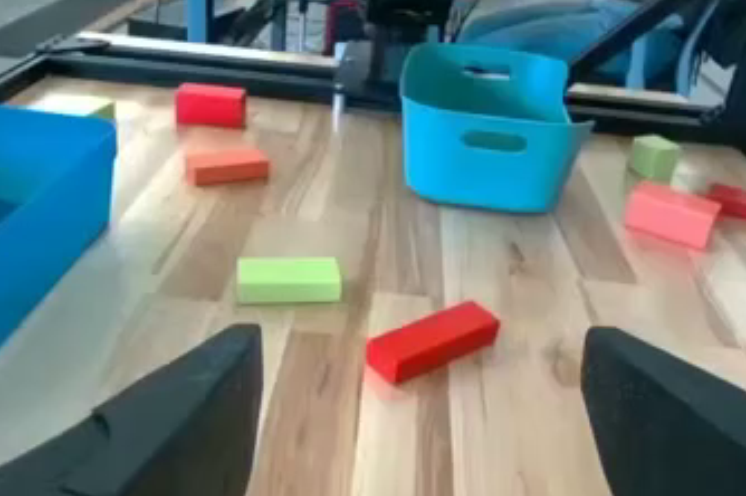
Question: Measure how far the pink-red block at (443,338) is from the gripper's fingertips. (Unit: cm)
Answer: Approximately 28.0 centimetres.

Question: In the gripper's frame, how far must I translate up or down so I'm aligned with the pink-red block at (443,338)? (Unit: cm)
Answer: Down 12.7 centimetres.

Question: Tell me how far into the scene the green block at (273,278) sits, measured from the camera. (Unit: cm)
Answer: 42.6 centimetres.

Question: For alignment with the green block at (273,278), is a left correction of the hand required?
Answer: Yep

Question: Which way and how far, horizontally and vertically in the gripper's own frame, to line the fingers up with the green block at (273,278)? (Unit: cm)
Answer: Left 6.8 centimetres / down 11.3 centimetres.

